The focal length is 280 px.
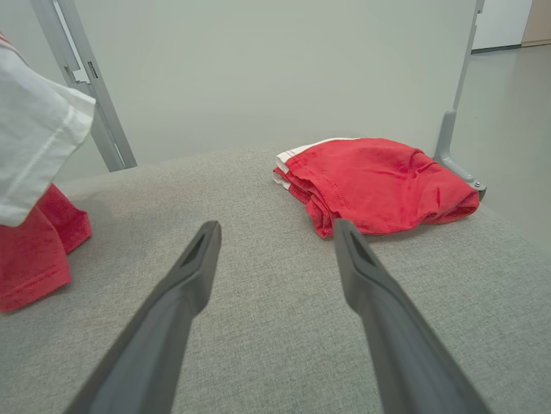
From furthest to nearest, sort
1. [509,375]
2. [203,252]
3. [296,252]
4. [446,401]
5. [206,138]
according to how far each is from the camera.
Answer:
1. [206,138]
2. [296,252]
3. [509,375]
4. [203,252]
5. [446,401]

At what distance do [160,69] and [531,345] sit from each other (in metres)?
0.761

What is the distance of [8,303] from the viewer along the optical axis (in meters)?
0.211

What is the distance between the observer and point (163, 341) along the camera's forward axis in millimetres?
62

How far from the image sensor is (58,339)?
0.196m

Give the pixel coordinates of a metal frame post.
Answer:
(89, 87)

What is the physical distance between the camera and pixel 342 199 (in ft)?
0.840

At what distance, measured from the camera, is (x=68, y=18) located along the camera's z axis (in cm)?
54.6

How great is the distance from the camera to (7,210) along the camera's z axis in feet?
0.599

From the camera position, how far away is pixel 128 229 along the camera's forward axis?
11.48 inches

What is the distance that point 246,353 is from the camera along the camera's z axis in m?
0.187

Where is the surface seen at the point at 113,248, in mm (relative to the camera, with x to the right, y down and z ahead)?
(-158, 41, 269)

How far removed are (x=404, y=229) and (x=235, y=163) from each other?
25.1 centimetres

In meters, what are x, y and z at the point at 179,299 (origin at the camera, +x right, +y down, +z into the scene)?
(-0.025, 0.024, 0.072)

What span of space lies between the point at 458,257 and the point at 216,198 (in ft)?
0.814

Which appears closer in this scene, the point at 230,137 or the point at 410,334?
the point at 410,334

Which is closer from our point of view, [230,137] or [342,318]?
[342,318]

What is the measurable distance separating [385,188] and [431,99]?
77.6 centimetres

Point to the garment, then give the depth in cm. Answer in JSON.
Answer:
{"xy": [14, 259], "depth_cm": 21.5}
